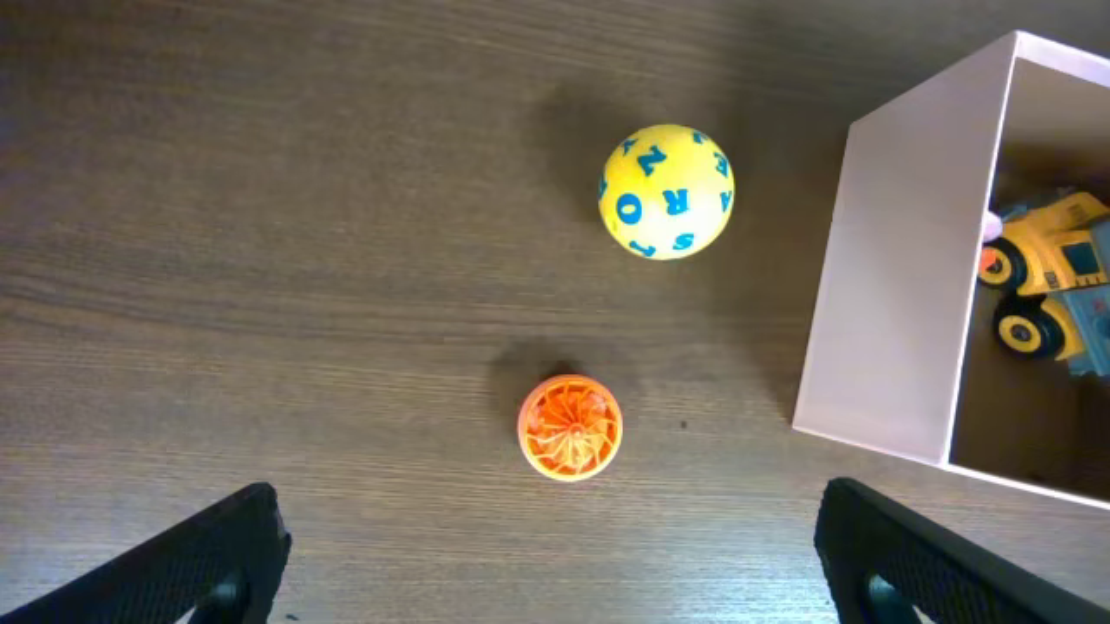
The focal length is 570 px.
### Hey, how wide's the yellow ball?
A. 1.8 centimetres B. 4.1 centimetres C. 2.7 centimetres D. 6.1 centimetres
D. 6.1 centimetres

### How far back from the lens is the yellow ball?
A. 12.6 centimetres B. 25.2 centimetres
B. 25.2 centimetres

